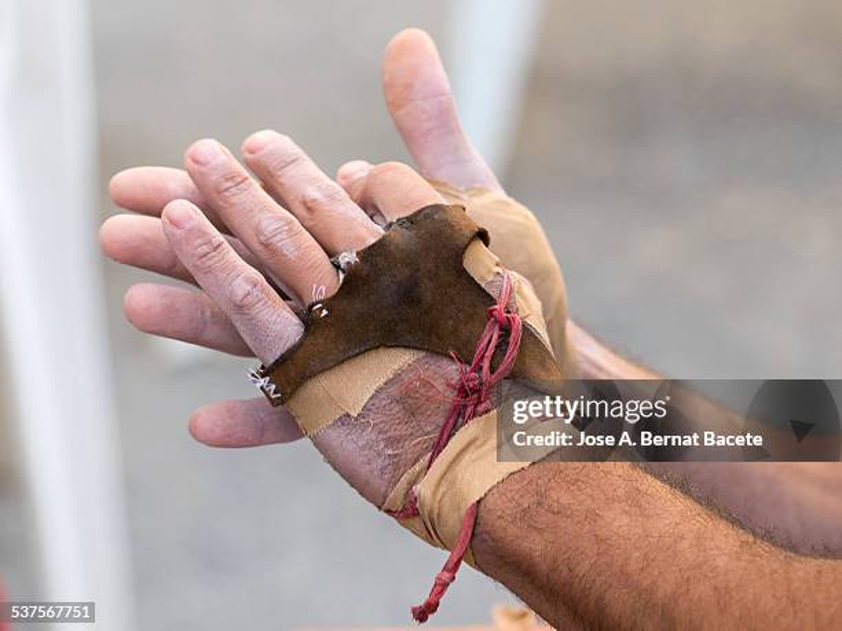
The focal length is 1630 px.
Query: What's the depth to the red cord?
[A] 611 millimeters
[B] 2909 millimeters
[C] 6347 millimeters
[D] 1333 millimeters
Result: [A]
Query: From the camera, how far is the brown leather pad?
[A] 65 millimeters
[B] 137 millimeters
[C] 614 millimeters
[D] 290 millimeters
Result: [C]
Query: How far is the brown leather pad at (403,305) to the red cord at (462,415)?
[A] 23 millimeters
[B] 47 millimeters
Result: [B]
